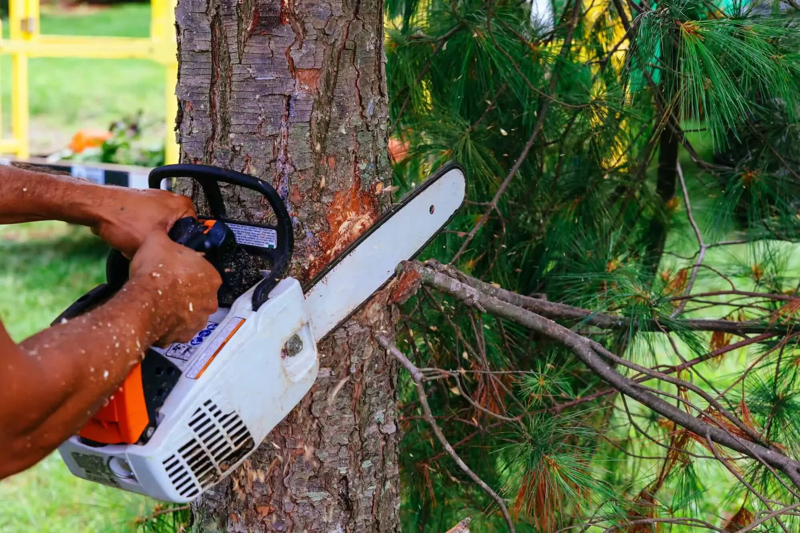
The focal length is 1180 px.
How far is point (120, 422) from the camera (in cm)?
130.3
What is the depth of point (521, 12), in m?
2.010
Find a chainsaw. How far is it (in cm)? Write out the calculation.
Location: (239, 340)
Opposite edges: (92, 480), (454, 164)
Size in the image = sqrt((454 - 92)**2 + (480 - 164)**2) = 481 px
True size ~ 56.0 cm
Depth = focal length * true size / size in the image = 1180 * 56.0 / 481 = 137.4 cm
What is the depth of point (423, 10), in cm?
201.7
